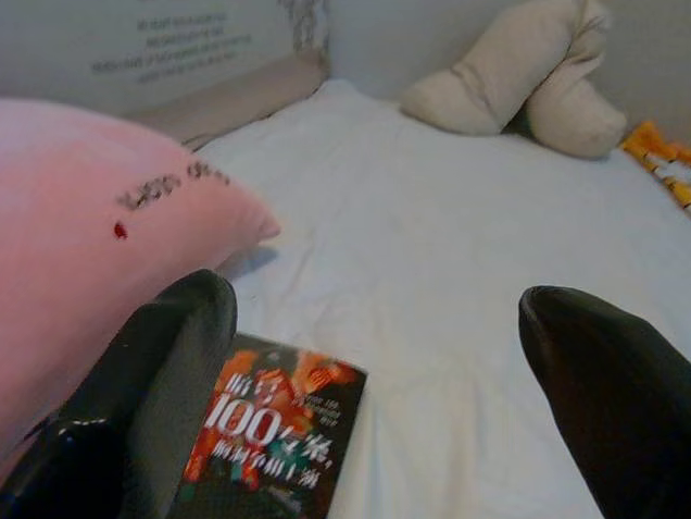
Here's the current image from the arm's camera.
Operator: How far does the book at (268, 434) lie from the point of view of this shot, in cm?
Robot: around 28.1cm
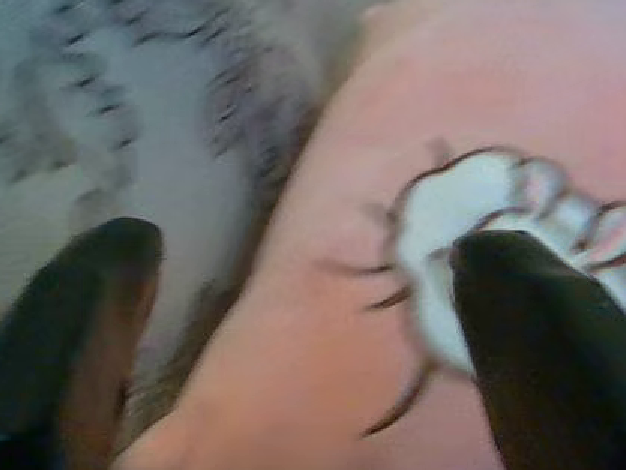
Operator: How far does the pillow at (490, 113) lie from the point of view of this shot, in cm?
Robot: around 22.9cm
